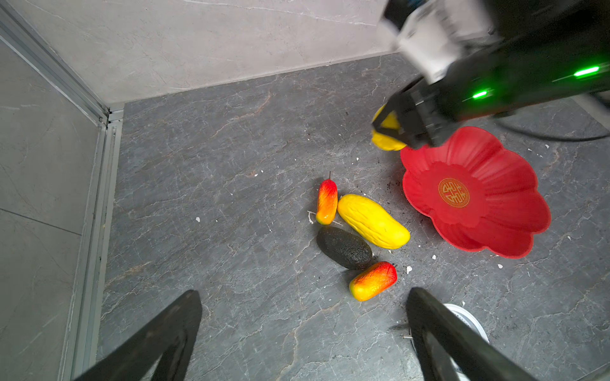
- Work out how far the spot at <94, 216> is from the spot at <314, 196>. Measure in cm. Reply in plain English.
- A straight line from the spot at <94, 216> to the spot at <314, 196> would be 41.9 cm long.
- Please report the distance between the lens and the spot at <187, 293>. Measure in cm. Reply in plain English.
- The estimated depth of the spot at <187, 293> from the camera is 9.0 cm.
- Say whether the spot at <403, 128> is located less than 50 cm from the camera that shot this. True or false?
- True.
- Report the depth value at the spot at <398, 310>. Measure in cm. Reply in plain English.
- The camera sees the spot at <398, 310> at a depth of 33.7 cm.
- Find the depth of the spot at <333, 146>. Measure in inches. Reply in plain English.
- The camera is separated from the spot at <333, 146> by 18.7 in.
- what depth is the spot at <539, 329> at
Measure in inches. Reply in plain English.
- The range from the camera to the spot at <539, 329> is 12.9 in.
